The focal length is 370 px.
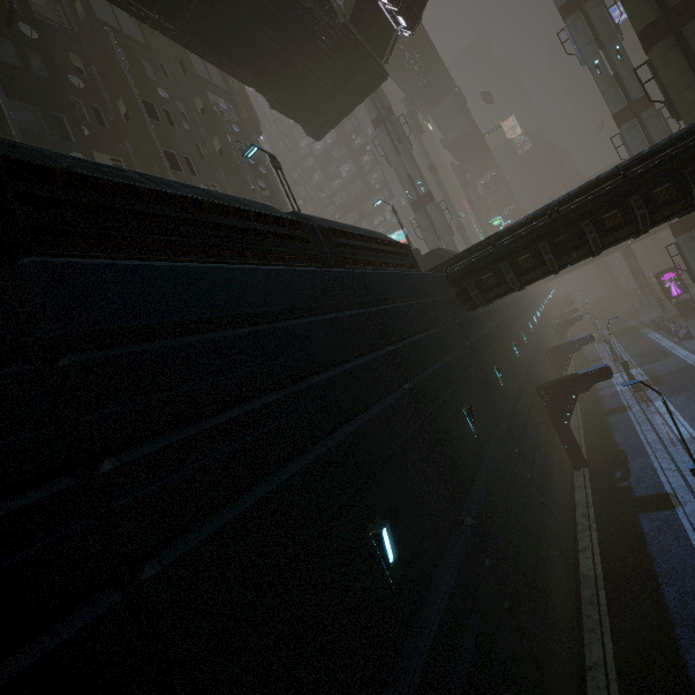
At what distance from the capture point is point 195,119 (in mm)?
24659

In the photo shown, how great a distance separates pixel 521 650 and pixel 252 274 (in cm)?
881

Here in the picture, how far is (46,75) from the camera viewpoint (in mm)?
15632

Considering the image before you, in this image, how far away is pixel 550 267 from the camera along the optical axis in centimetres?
1253

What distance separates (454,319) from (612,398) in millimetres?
21845

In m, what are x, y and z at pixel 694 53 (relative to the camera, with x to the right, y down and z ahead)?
(15.99, -13.55, 16.70)

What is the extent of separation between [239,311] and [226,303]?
196 mm

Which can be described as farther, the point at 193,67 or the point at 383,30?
the point at 193,67

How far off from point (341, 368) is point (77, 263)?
3.87 meters

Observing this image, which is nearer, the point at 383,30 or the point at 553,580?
the point at 553,580

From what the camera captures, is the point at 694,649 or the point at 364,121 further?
the point at 364,121

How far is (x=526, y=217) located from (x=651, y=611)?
12239mm

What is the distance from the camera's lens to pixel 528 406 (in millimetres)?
17260

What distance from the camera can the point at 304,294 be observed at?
622cm

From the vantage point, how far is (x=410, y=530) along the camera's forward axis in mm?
6321

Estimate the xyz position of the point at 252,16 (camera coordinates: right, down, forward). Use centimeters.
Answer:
(-423, -1483, 1665)

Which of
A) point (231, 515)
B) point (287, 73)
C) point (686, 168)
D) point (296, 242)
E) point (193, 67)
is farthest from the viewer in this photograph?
point (193, 67)

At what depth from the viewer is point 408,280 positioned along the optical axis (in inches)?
417

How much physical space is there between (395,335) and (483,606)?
5.54 m

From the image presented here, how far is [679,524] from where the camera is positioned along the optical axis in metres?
13.1

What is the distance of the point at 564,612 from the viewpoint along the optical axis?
10640 millimetres

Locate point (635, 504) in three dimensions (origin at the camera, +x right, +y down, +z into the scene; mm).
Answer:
(12032, 6545, 15143)

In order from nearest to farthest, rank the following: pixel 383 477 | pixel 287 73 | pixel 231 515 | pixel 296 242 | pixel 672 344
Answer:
1. pixel 231 515
2. pixel 383 477
3. pixel 296 242
4. pixel 287 73
5. pixel 672 344
